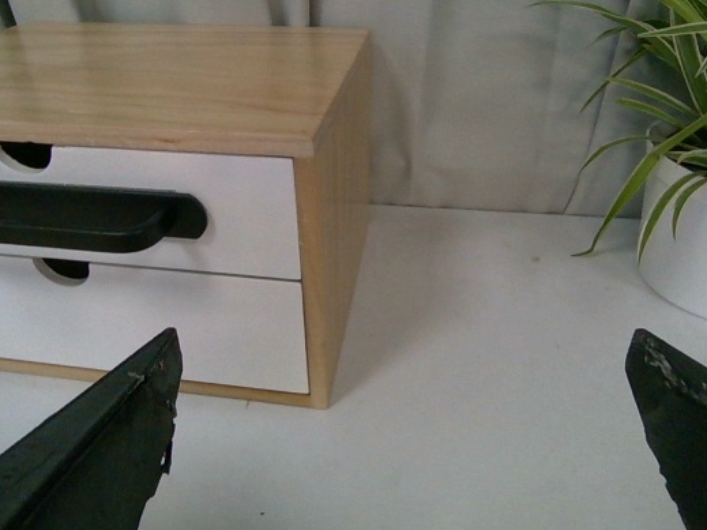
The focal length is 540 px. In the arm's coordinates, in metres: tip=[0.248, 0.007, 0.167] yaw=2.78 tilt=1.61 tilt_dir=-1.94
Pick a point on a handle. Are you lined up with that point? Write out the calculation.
Handle: at (51, 218)
Spot straight below the gripper: below the picture
Offset right in the picture: about -0.176 m
Offset up in the picture: about 0.188 m
Picture right, in the arm's axes = (cos(yaw), sin(yaw)) = (cos(2.78), sin(2.78)) = (-0.935, 0.354)
Picture up, in the arm's axes = (-sin(yaw), cos(yaw)) = (-0.354, -0.935)
Move = offset right * picture right + offset up * picture up = -0.176 * (-0.935, 0.354) + 0.188 * (-0.354, -0.935) = (0.098, -0.238) m
Goal = tip + move = (0.248, 0.007) + (0.098, -0.238) = (0.346, -0.231) m
Length of the move = sqrt(0.098^2 + (-0.238)^2) = 0.257 m
Lined up (within 0.02 m)? 0.257 >= 0.02, so no
